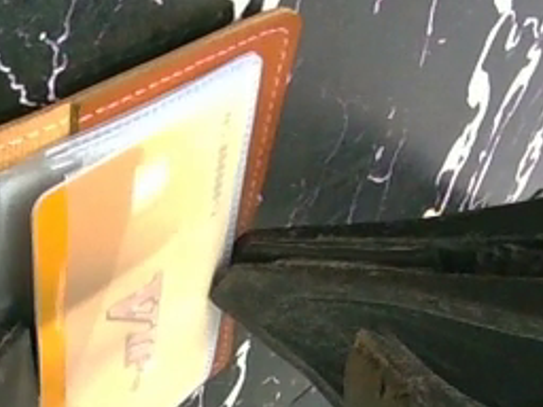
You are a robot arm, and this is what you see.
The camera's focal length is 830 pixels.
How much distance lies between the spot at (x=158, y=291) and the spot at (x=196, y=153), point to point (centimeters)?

3.0

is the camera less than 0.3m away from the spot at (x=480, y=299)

yep

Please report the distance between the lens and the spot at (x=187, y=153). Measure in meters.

0.150

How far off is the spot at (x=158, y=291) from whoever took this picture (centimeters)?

16.4

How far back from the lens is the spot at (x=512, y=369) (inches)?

6.6

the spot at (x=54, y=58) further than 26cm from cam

nope

